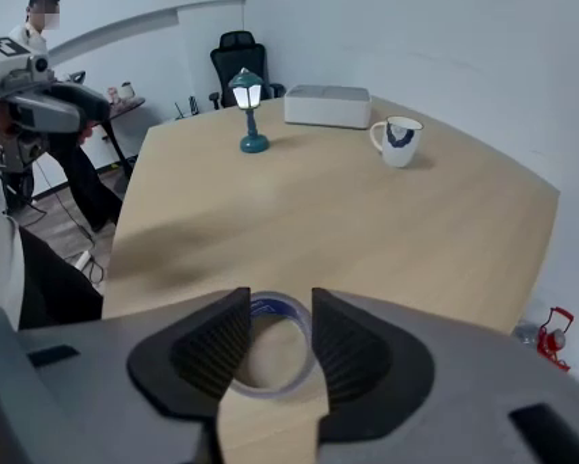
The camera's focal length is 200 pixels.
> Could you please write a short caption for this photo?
A robot gripper reaches over a wooden table with a lamp, a mug and a roll of tape on it.
> From the camera, how far is the point at (x=223, y=34)?
1234 mm
> Estimate the distance between the camera and the blue inner core at (x=281, y=310).
212 mm
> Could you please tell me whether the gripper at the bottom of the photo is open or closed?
The gripper is open, with a gap between its two black fingers.
> Is the point at (x=258, y=15) more remote from the camera than the point at (x=304, y=18)? Return a boolean.
true
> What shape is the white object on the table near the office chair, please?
It is a rectangular box shape with rounded corners.
> Give an estimate of the distance between the blue inner core at (x=281, y=310) and the point at (x=118, y=137).
2584 mm
